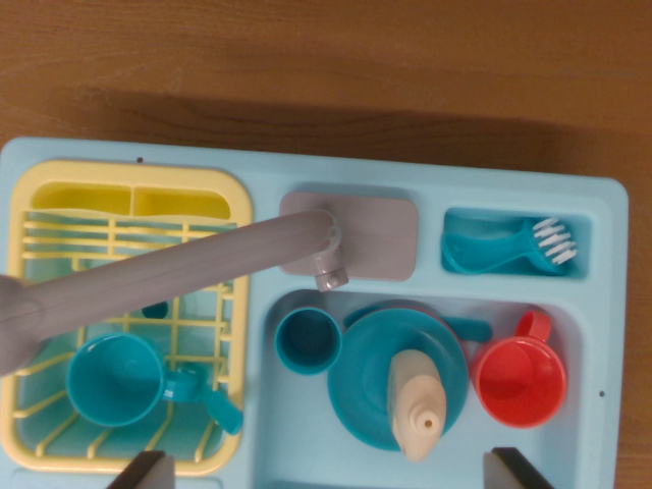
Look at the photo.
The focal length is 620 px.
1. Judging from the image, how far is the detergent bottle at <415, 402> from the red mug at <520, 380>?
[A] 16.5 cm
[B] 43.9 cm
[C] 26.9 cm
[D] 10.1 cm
[A]
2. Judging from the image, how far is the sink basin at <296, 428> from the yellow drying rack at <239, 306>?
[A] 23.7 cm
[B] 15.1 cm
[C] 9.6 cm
[B]
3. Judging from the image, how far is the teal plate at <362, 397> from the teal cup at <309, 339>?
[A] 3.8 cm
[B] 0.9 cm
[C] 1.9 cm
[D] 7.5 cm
[D]
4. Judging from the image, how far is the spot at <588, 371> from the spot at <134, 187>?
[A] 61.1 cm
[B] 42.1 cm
[B]
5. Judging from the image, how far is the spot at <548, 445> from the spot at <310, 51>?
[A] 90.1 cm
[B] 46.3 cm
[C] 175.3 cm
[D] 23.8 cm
[B]
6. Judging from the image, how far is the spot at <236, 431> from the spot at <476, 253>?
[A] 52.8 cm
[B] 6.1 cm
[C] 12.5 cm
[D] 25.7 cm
[D]
